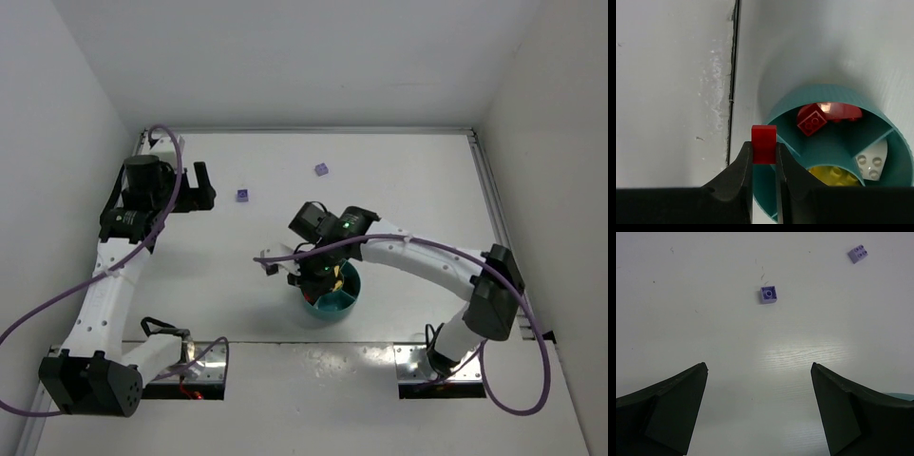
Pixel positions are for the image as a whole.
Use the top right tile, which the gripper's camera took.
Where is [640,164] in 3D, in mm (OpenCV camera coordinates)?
(-197, 83, 356)

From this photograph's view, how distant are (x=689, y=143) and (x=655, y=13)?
0.17 metres

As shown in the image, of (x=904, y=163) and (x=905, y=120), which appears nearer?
(x=904, y=163)

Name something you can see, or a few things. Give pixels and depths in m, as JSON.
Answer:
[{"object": "teal dish", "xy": [839, 91], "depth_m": 0.204}, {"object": "red wedge", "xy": [834, 112], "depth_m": 0.212}, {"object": "red brick", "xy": [764, 140], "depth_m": 0.141}]

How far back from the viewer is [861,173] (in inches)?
9.48

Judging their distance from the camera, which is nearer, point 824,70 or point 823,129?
point 823,129

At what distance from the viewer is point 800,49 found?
25.5 centimetres

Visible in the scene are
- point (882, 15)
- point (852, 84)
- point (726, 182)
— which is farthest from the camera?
point (852, 84)

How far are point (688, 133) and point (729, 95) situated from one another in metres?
0.09

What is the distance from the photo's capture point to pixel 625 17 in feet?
0.91

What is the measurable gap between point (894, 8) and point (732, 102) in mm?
209

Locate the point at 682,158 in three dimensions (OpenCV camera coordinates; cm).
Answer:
(-12.4, 7.0, 33.7)

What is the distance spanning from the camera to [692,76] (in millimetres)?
289

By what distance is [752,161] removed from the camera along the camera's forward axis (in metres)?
0.11

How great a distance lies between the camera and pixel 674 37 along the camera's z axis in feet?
0.90

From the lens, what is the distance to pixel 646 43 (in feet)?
0.93

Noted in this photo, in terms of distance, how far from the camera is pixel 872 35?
0.775ft

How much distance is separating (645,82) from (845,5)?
26.5 cm
